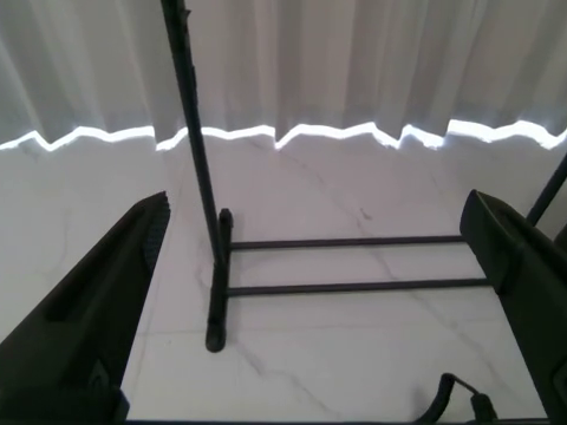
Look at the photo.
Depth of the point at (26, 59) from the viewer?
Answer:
1204 mm or so.
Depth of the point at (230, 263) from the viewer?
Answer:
979 mm or so.
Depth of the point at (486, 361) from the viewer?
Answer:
788 mm or so.
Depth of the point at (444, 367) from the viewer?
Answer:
779 mm or so.
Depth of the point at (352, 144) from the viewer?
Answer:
1399 mm or so.
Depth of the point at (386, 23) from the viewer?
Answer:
1207 mm or so.
